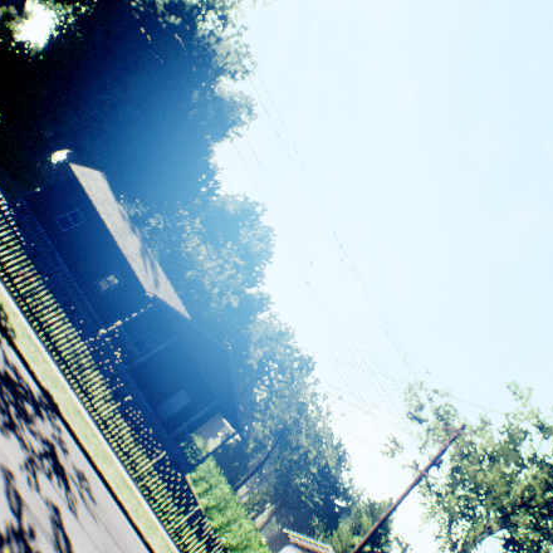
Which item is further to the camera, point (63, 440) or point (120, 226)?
point (120, 226)

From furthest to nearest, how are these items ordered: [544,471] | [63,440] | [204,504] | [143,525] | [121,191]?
[121,191]
[204,504]
[544,471]
[143,525]
[63,440]

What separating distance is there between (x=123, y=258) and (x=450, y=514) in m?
25.8

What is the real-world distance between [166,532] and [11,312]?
9097 mm

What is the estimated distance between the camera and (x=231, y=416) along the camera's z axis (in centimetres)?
2812

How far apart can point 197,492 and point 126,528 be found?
28211 millimetres

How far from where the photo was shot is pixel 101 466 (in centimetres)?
1223

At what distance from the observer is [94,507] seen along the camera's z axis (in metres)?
10.2

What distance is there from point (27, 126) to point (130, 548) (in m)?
53.4

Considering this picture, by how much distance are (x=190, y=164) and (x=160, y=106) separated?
1268cm

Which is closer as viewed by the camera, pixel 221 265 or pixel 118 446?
pixel 118 446

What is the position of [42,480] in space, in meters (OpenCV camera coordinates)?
(-4.16, 3.58, 8.26)

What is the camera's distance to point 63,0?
54.6 m

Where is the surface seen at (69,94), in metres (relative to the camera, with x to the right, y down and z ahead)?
(-24.95, -22.54, 49.56)

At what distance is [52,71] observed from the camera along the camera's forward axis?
47.7 metres

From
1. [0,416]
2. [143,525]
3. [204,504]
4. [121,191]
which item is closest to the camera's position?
[0,416]

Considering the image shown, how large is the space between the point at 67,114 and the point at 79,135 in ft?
41.1

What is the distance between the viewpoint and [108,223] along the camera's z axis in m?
29.2

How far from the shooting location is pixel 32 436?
29.6 feet

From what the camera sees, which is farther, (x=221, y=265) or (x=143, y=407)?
(x=221, y=265)

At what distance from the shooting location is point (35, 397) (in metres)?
10.7

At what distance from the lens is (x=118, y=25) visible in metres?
48.8

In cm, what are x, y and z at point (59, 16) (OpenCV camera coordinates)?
(-3351, -4084, 6204)
